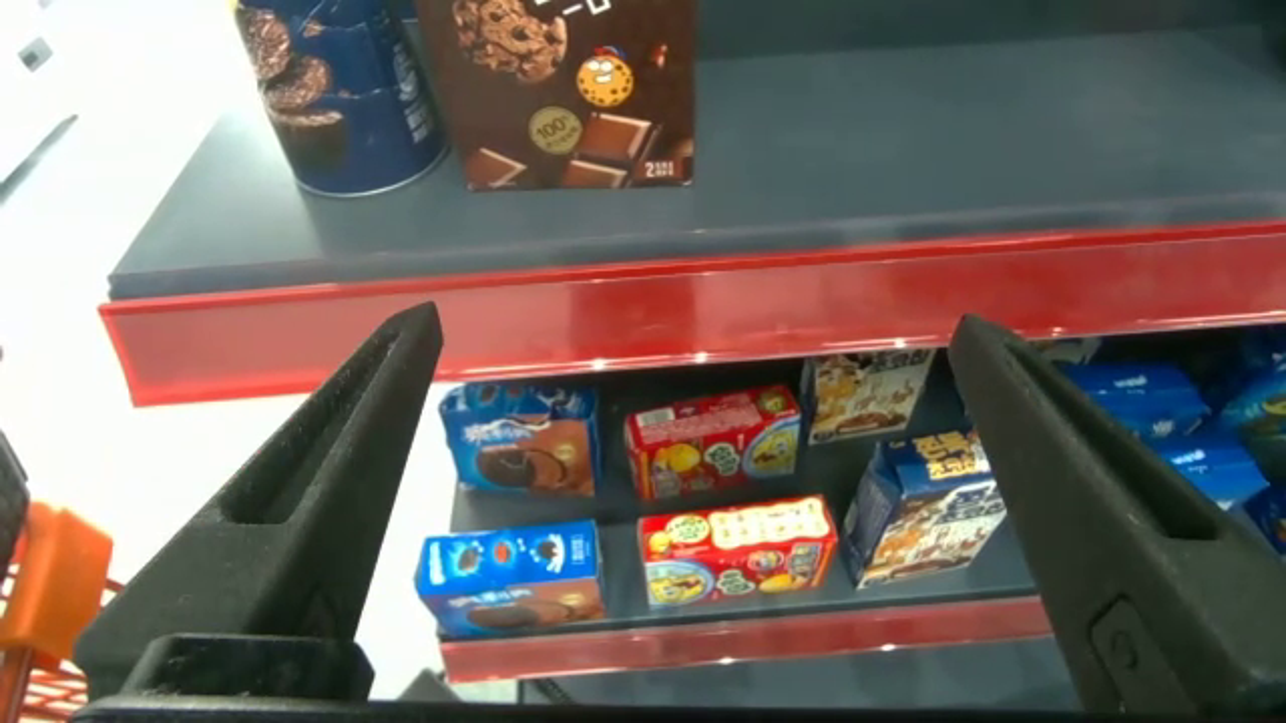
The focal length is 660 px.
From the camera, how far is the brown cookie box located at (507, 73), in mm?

I'd estimate 223 mm.

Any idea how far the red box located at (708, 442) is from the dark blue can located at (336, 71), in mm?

Around 396 mm.

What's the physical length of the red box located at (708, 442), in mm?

around 146 mm

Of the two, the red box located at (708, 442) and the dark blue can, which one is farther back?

I'd go with the red box.

